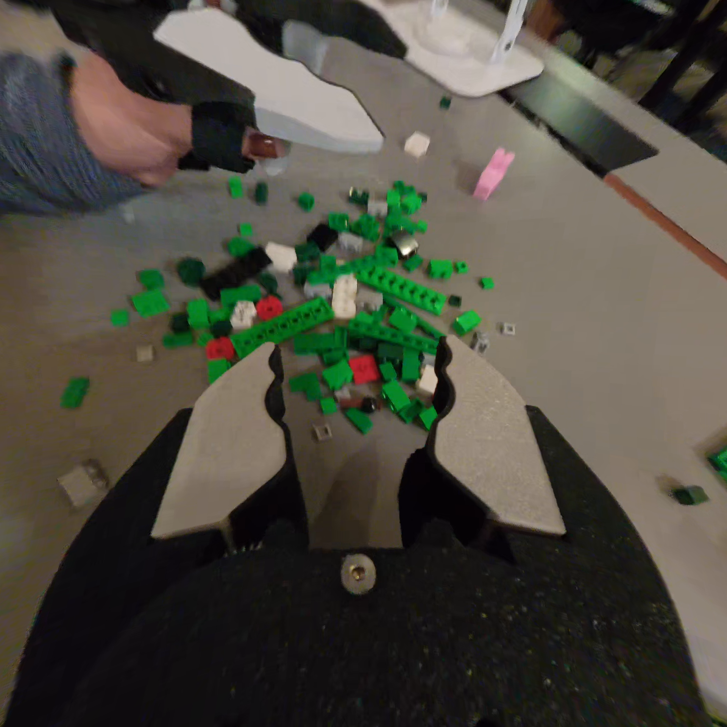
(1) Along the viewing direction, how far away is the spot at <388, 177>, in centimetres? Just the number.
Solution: 27.5
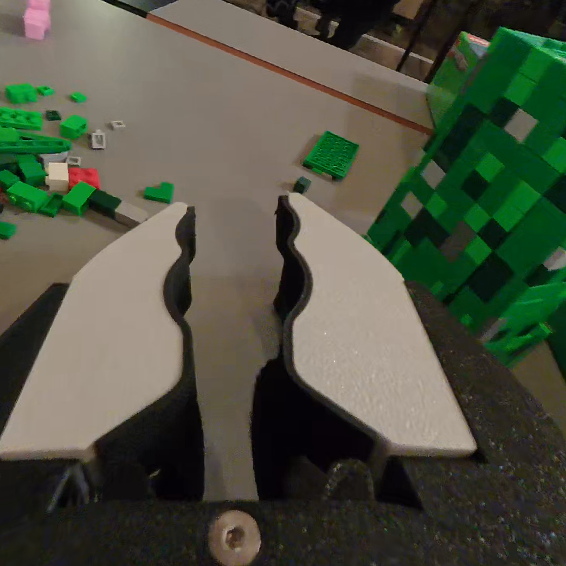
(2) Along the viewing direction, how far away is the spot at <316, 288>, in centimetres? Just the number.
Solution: 9.4
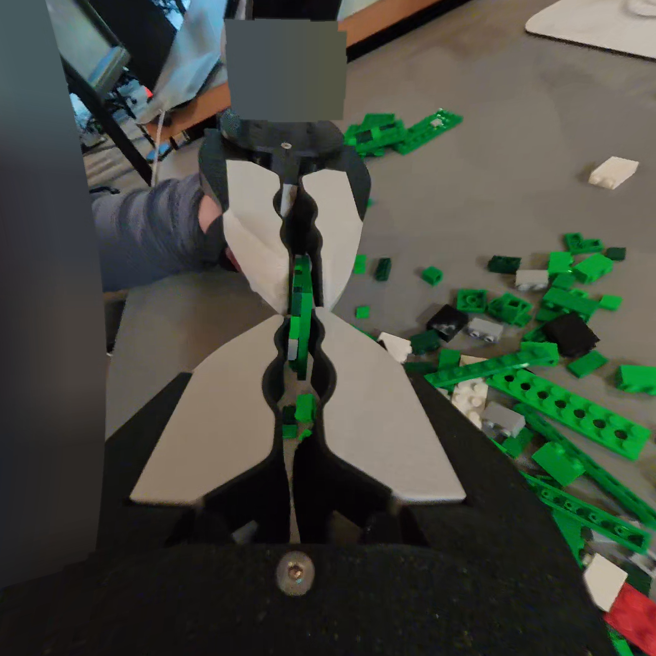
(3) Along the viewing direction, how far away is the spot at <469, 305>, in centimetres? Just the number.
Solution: 22.2
